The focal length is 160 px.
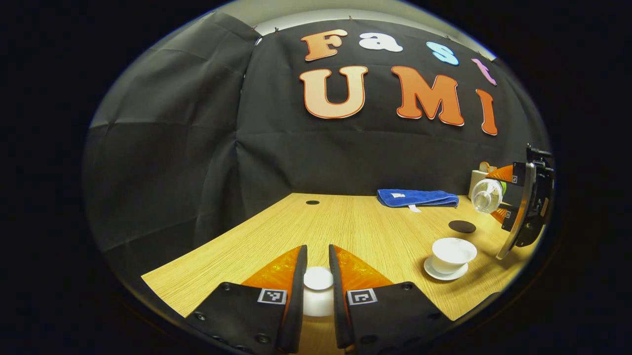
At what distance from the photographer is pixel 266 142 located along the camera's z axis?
2.308ft

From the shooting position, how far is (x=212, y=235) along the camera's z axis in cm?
51.5

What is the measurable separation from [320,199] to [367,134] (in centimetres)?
39.3

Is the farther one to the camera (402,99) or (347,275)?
(402,99)

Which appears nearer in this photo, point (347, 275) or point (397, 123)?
point (347, 275)

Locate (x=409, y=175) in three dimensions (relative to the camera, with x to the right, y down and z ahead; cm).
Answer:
(42.9, -2.7, 64.4)

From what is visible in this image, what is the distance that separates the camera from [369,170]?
691mm

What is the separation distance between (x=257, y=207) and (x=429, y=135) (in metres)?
0.93

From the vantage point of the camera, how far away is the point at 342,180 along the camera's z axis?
0.73 meters

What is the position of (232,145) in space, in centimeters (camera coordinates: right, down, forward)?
(-38.5, -18.1, 63.9)

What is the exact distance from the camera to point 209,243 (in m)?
0.27

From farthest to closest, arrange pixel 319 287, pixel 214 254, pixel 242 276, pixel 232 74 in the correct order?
pixel 232 74, pixel 214 254, pixel 242 276, pixel 319 287

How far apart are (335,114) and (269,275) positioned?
0.71 m

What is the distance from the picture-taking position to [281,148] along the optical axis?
728mm

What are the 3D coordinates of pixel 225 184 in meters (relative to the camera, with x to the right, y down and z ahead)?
(-0.396, 0.021, 0.611)

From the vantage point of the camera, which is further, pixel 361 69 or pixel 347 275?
pixel 361 69

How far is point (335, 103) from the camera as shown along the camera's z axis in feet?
2.09

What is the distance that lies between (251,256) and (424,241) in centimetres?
39.1

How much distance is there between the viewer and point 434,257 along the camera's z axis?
167 mm

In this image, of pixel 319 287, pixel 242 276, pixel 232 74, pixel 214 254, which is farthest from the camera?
pixel 232 74

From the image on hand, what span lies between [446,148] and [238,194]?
1029mm

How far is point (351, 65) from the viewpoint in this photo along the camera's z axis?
0.55 metres

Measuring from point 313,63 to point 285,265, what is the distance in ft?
2.93
